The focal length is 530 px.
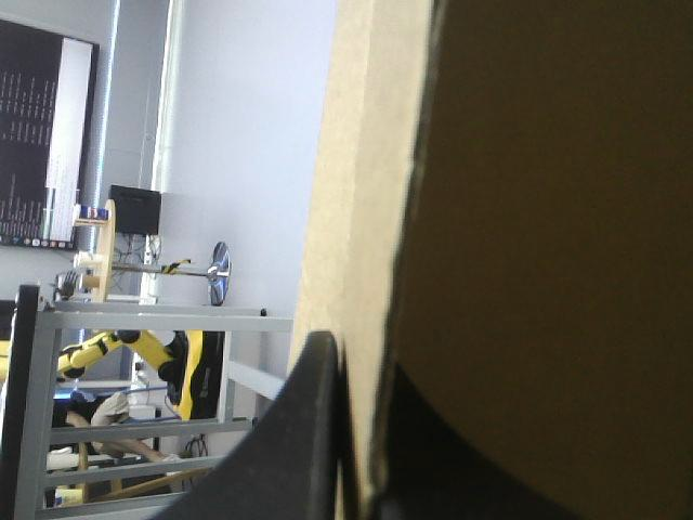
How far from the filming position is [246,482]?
0.067 m

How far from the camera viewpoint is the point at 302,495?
6.3 centimetres

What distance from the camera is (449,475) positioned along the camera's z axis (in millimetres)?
67

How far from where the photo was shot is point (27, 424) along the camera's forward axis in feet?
1.639

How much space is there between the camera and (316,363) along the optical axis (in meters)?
0.100

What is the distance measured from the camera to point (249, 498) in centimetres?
6.4

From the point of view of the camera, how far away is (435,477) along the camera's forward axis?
0.218 ft

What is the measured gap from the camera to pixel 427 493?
0.207ft

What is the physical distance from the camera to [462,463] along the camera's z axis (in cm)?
6.9
